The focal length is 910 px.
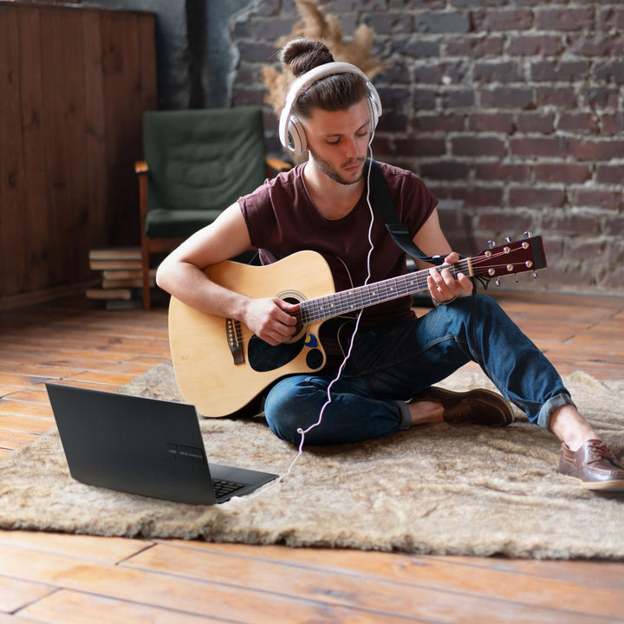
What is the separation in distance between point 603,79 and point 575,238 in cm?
72

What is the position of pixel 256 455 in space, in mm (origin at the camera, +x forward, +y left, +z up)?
(2145, 129, -337)

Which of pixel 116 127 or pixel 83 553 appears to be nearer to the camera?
pixel 83 553

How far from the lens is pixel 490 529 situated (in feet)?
5.51

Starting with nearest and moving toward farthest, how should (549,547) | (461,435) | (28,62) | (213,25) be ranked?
1. (549,547)
2. (461,435)
3. (28,62)
4. (213,25)

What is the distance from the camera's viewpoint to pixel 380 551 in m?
1.63

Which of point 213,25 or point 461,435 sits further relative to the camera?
point 213,25

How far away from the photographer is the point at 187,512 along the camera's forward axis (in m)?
1.78

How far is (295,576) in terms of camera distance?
155cm

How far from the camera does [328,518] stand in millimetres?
1741

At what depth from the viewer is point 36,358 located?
3.21 metres

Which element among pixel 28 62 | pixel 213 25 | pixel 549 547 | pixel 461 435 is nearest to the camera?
pixel 549 547

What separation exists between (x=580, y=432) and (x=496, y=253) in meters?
0.42

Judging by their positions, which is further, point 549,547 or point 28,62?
point 28,62

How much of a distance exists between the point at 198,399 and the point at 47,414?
46 cm

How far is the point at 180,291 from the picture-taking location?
237 cm

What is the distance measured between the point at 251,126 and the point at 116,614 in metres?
3.18

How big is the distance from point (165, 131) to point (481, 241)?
63.1 inches

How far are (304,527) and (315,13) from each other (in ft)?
9.91

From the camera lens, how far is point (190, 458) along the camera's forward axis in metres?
1.75

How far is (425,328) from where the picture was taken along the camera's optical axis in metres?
2.23

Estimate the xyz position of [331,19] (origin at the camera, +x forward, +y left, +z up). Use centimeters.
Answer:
(412, -9, 132)

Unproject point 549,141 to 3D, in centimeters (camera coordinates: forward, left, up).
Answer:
(418, -109, 78)
